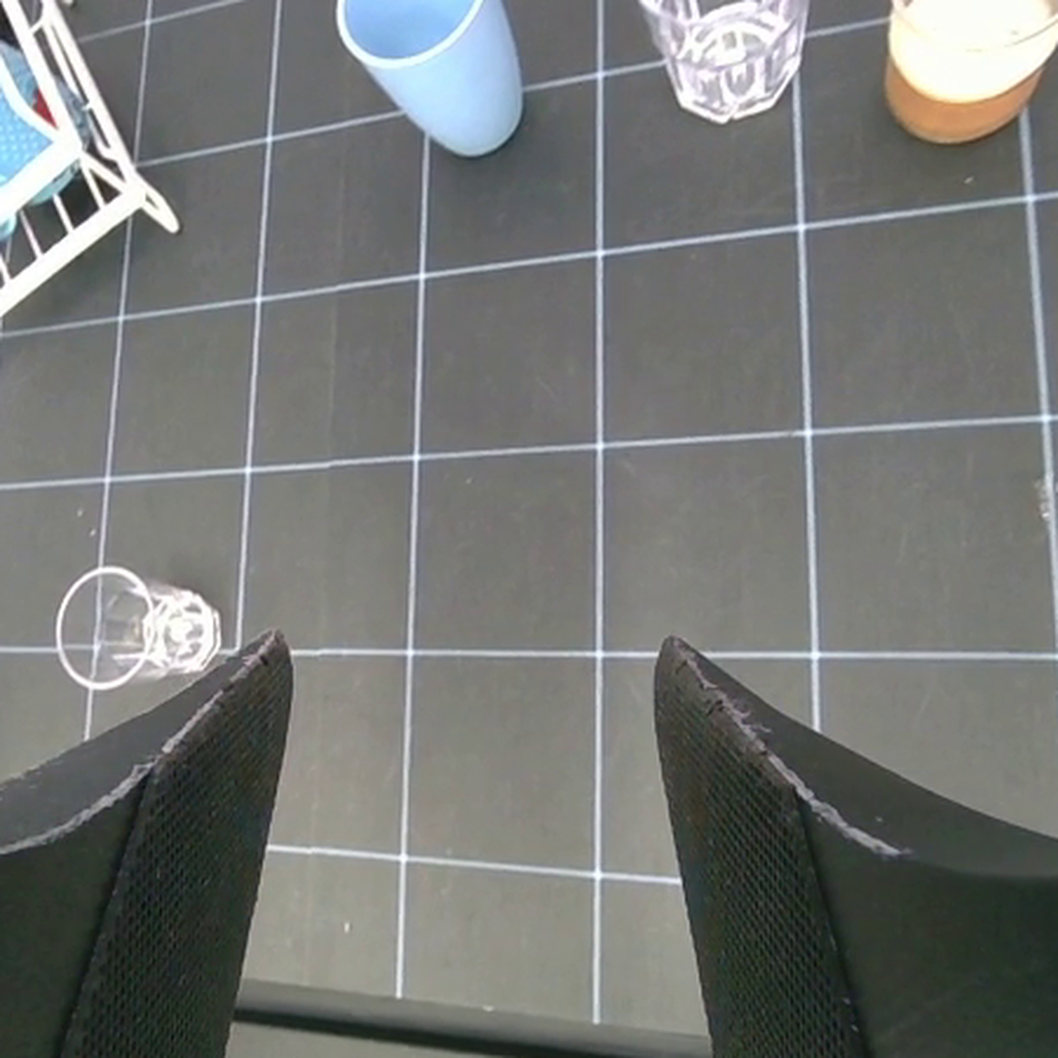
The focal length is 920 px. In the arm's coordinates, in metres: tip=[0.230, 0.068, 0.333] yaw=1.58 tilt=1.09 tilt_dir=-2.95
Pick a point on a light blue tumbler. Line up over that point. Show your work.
Light blue tumbler: pixel (465, 80)
Where the gripper would land: (700, 693)
Error right in the image ≈ -0.094 m
Error up in the image ≈ 0.300 m
Image right, in the arm's axes = (cos(yaw), sin(yaw)) = (cos(1.58), sin(1.58)) = (-0.009, 1.000)
Image up, in the arm's axes = (-sin(yaw), cos(yaw)) = (-1.000, -0.009)
Move = error right · image right + error up · image up = -0.094 · (-0.009, 1.000) + 0.300 · (-1.000, -0.009) = (-0.299, -0.097) m
Target = tip + move = (0.230, 0.068) + (-0.299, -0.097) = (-0.069, -0.029) m
Distance to move = √((-0.299)² + (-0.097)²) = 0.314 m
Lined up to begin with (within 0.02 m)? 0.314 ≥ 0.02, so no
